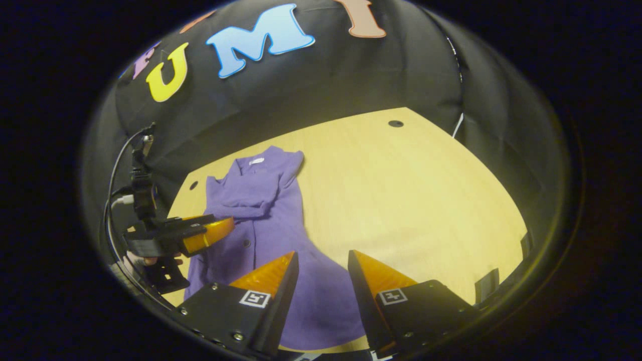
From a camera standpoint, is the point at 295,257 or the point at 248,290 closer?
the point at 248,290

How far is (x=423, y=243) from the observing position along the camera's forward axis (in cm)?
21.9

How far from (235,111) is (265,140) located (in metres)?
0.200

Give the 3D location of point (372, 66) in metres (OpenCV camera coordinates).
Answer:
(0.194, -0.508, 0.430)

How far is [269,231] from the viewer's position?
1.012 feet

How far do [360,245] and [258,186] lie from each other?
285mm

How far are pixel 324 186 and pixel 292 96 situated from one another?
410mm

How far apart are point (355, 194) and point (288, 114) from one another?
0.450 metres

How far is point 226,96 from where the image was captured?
441mm

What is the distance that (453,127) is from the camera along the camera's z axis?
523mm

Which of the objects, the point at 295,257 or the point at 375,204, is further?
the point at 375,204

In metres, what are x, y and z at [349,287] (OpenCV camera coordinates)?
(0.042, 0.178, 0.198)

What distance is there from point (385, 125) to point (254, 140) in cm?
53.3

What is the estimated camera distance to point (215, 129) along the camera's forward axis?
1.779ft

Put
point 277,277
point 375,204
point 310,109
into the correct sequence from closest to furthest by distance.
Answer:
point 277,277, point 375,204, point 310,109

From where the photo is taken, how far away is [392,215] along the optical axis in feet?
0.908

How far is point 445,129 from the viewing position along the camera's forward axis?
554 millimetres

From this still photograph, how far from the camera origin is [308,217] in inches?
12.68

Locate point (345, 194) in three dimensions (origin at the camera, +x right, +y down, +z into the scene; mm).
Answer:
(50, 25, 341)

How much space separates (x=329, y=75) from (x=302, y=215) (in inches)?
21.01

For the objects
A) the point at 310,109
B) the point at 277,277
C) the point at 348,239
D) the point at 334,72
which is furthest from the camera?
the point at 310,109

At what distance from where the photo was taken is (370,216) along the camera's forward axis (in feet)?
0.944
